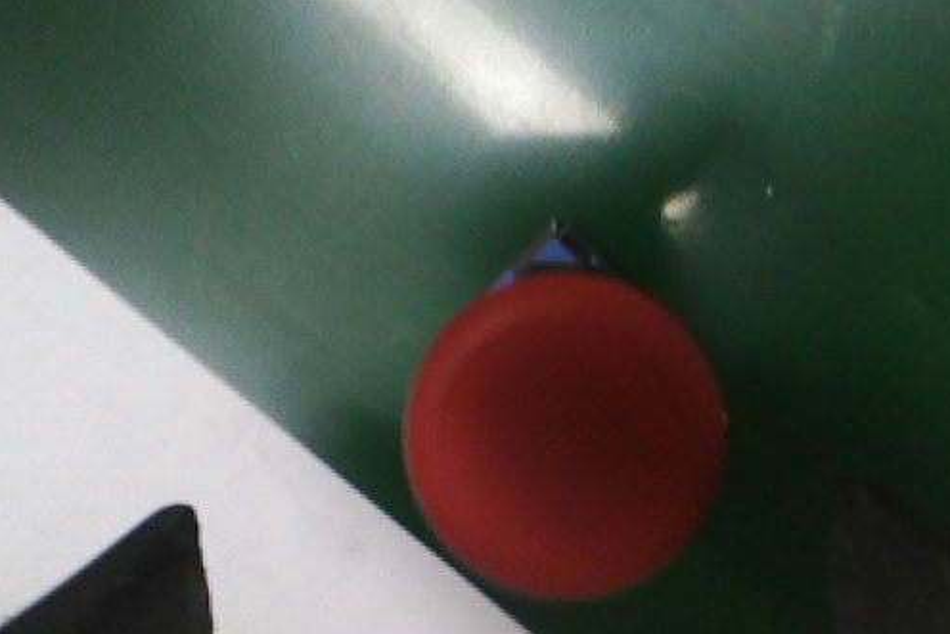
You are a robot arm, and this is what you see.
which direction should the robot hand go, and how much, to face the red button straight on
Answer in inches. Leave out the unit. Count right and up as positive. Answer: (0.2, 0.8)
